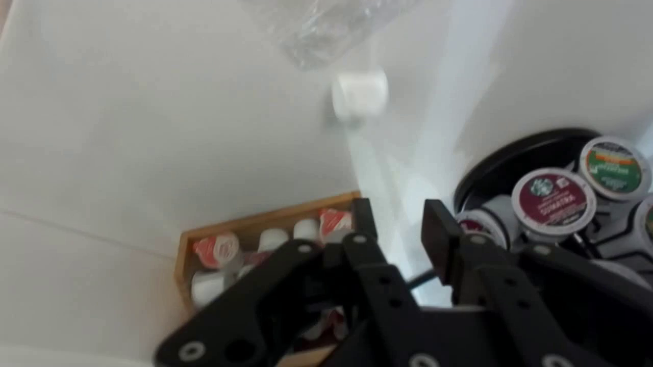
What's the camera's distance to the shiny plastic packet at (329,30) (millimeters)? About 223 mm.
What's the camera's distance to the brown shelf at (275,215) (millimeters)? About 334 mm.
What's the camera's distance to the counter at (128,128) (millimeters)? About 255 mm.
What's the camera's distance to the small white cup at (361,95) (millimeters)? About 260 mm.
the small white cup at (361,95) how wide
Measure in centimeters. About 4.0 cm.
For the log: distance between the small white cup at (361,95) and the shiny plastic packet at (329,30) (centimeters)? About 5.3 cm.
